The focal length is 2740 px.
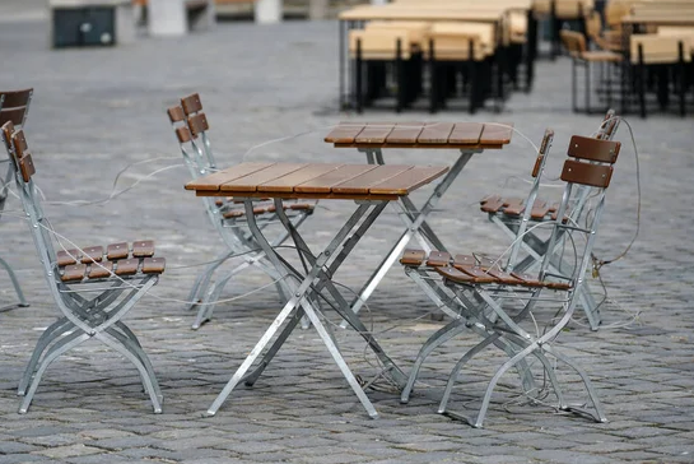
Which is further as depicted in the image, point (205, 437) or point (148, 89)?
point (148, 89)

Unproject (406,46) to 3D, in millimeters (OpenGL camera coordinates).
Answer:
(632, 1956, -28892)

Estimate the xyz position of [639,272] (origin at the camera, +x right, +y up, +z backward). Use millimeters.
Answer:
(1642, -225, -15341)

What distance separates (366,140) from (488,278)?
9.24 ft

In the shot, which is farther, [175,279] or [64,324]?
[175,279]

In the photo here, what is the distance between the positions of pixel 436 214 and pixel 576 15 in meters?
25.1

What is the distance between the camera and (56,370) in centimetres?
1175

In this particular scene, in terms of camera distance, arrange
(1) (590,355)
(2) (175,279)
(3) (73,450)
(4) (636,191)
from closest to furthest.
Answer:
(3) (73,450) → (1) (590,355) → (2) (175,279) → (4) (636,191)

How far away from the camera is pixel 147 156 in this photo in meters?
23.5

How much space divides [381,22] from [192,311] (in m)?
17.1

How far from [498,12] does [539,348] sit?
21.0 meters

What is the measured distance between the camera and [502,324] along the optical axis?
38.5ft

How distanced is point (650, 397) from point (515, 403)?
553 millimetres

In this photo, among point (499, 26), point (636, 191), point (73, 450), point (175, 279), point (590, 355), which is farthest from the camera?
point (499, 26)

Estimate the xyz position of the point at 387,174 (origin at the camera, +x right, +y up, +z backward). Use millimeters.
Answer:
(165, 234, -11073)

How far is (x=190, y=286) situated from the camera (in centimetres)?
1482

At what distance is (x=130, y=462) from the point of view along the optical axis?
30.8 feet

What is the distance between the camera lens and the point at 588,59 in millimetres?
28368

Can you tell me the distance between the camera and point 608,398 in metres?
10.9

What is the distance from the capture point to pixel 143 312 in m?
13.8

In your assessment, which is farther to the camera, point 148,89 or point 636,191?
point 148,89

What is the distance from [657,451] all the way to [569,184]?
1.47 meters

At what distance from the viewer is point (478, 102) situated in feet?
101
